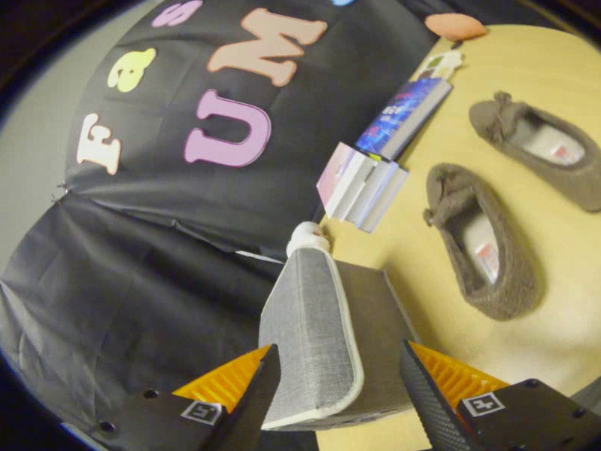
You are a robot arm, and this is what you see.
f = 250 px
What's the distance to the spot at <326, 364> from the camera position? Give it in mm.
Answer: 181 mm
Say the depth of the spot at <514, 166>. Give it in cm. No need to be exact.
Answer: 22 cm
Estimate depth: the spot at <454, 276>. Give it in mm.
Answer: 267 mm
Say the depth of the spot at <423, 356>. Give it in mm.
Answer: 102 mm
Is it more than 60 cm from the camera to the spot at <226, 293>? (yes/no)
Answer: Yes
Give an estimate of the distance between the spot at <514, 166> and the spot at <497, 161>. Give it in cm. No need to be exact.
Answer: 3 cm
